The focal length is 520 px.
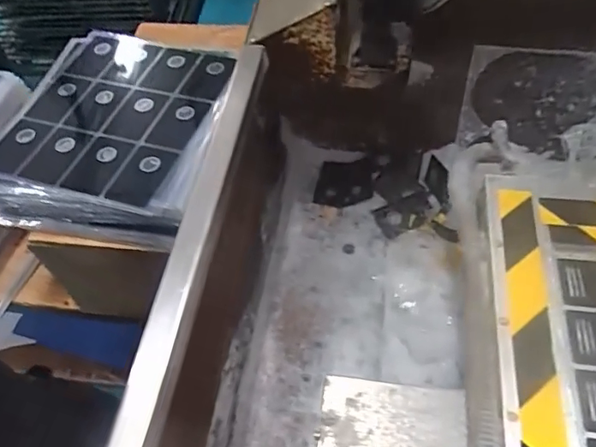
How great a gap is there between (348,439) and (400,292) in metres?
0.290

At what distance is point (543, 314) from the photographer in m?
0.536

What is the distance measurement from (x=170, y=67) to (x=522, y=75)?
51.9cm

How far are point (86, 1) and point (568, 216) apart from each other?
1698 mm

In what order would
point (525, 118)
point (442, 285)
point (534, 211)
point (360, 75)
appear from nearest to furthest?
1. point (534, 211)
2. point (360, 75)
3. point (442, 285)
4. point (525, 118)

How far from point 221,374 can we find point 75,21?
159.4 cm

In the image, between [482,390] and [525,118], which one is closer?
[482,390]

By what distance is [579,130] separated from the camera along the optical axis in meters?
0.768

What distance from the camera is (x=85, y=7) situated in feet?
5.809

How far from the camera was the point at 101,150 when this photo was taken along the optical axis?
66.6 centimetres

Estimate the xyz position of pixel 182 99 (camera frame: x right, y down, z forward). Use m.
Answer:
(-0.157, -0.168, 0.711)

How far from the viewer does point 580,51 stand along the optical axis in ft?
2.352

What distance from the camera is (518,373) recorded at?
49.8 cm

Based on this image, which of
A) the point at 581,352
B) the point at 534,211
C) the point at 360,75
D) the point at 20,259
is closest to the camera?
the point at 581,352

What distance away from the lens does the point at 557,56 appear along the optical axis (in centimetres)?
73.0

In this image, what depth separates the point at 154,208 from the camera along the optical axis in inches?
24.11

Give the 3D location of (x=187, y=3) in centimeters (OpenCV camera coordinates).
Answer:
(-41.1, -81.9, 196.0)

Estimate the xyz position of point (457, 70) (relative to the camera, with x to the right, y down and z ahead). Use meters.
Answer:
(0.233, -0.222, 0.763)

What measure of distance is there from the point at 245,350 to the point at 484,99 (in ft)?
1.750

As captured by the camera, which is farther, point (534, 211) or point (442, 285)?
point (442, 285)

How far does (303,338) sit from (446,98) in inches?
16.98

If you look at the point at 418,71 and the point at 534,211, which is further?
the point at 418,71

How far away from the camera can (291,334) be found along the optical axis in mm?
749
